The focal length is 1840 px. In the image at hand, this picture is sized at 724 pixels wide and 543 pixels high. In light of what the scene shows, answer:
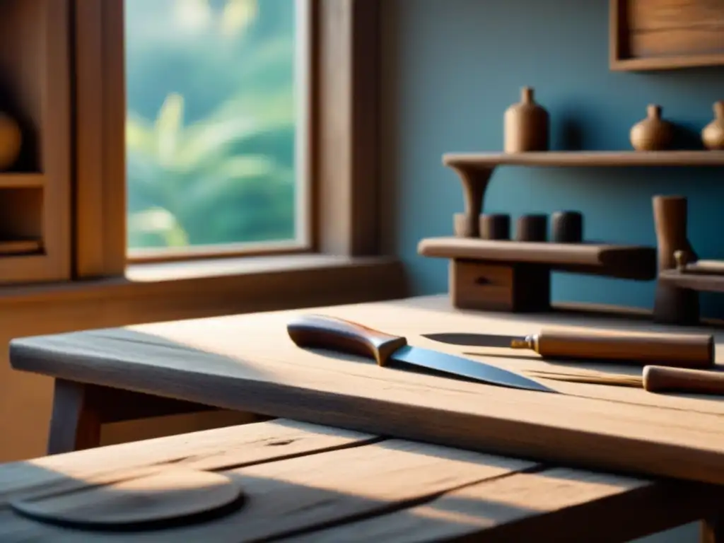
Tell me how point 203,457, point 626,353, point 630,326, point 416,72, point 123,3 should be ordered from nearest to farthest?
1. point 203,457
2. point 626,353
3. point 630,326
4. point 123,3
5. point 416,72

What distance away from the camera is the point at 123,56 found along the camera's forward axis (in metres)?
3.81

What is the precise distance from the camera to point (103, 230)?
382 cm

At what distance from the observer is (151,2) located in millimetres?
4092

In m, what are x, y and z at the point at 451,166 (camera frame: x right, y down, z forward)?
(0.18, -0.21, 3.72)

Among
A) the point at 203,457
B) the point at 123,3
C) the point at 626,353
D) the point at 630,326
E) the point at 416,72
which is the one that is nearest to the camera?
the point at 203,457

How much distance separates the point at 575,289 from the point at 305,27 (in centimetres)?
108

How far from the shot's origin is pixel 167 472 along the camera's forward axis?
1745mm

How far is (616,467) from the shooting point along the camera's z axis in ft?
6.01

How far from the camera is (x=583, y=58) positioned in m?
3.92

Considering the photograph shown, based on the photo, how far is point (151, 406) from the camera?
2.75 m

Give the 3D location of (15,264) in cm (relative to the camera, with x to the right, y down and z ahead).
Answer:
(-67, -1, 358)

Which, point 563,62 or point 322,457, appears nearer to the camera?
point 322,457

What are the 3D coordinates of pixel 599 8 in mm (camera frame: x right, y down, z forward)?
(500, -553, 3873)

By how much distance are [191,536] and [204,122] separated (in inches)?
113

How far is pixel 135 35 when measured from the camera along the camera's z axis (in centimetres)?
407

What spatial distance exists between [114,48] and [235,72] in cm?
65

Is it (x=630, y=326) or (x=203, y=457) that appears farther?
(x=630, y=326)

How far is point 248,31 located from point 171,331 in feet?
5.51

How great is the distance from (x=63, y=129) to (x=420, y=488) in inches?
83.7

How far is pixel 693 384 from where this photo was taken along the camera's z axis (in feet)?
7.19

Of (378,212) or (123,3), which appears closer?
(123,3)

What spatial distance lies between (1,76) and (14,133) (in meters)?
0.25
